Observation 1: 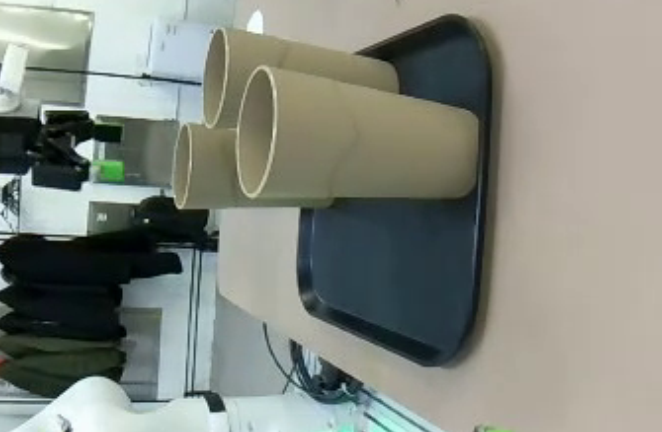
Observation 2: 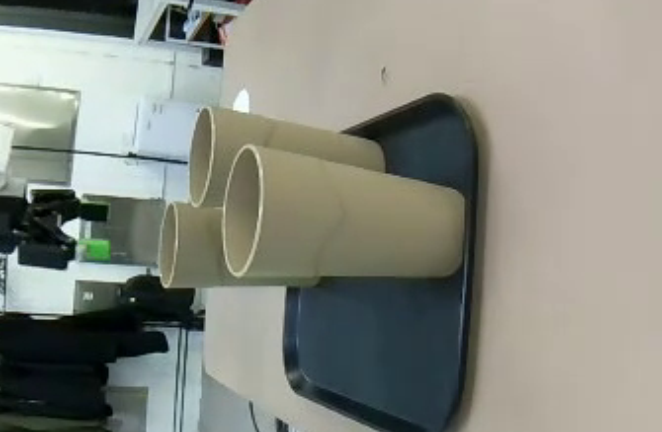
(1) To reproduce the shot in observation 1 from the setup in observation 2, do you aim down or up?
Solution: Down.
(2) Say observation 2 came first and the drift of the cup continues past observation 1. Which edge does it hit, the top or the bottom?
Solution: The top.
